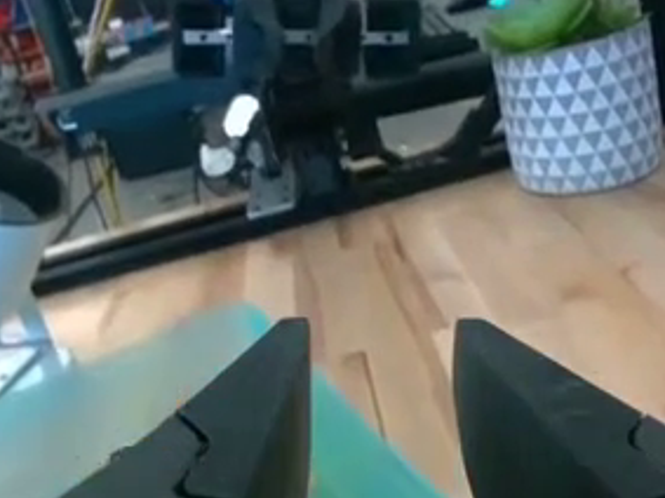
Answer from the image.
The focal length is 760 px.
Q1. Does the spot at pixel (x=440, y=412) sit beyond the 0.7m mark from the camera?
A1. no

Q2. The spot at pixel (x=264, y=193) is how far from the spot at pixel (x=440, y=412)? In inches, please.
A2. ~17.1in

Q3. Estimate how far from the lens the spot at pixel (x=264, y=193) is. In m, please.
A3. ~0.740m

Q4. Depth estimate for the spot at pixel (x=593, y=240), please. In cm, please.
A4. ~42.9cm

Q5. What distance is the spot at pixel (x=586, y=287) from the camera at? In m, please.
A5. ~0.391m

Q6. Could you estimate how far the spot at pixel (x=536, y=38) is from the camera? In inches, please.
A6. ~24.4in

